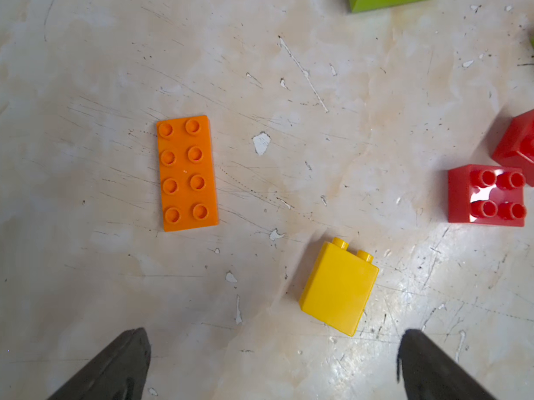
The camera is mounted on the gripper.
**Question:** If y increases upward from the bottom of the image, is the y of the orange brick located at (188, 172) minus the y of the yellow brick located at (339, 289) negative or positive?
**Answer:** positive

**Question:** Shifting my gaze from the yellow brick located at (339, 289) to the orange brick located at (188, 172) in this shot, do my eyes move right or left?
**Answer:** left

